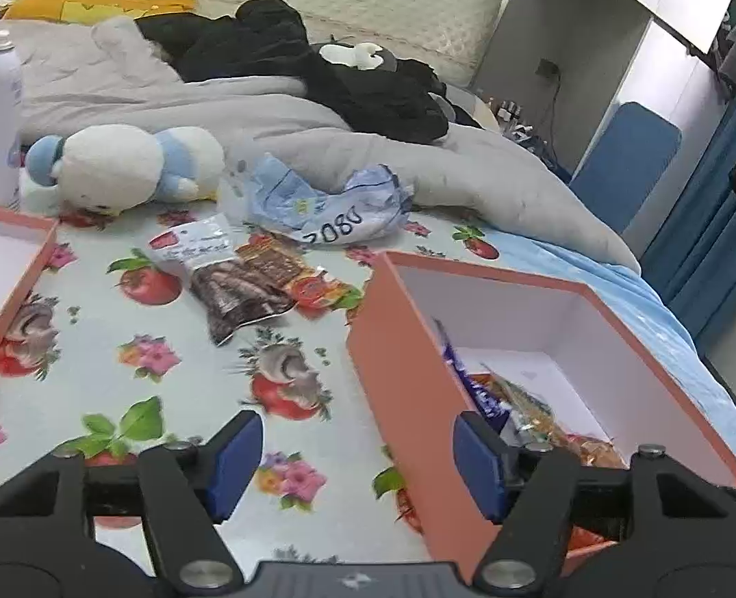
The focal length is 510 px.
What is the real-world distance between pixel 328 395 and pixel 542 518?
0.424m

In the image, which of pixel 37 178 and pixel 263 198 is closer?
pixel 37 178

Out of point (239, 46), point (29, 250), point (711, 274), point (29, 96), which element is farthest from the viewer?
point (711, 274)

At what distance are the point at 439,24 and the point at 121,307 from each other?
1960 mm

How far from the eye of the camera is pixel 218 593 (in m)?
0.056

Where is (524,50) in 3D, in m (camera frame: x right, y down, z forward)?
(0.726, -1.148, 2.087)

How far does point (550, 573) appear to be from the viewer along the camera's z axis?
6.1 cm

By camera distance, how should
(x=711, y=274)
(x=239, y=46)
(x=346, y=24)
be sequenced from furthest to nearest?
(x=711, y=274) → (x=346, y=24) → (x=239, y=46)

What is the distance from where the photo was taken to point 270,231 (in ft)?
2.249

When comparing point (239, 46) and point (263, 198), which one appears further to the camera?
point (239, 46)

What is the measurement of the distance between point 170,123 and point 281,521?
0.576 m

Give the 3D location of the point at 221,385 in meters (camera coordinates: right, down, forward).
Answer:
(-0.133, 0.079, 0.448)

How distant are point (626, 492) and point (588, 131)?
7.322 ft

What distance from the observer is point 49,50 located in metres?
0.884

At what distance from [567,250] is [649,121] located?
111.6cm

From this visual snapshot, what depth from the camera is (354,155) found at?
845mm

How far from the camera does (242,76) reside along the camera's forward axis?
0.946m

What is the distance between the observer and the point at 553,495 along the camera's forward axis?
0.267 ft

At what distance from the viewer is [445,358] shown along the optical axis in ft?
1.275

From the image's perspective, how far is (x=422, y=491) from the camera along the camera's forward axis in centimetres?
39.4

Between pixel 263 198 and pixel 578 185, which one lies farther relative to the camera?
pixel 578 185

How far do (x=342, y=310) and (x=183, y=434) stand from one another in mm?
269

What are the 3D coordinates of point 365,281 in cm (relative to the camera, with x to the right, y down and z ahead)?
(-0.4, -2.3, 67.9)
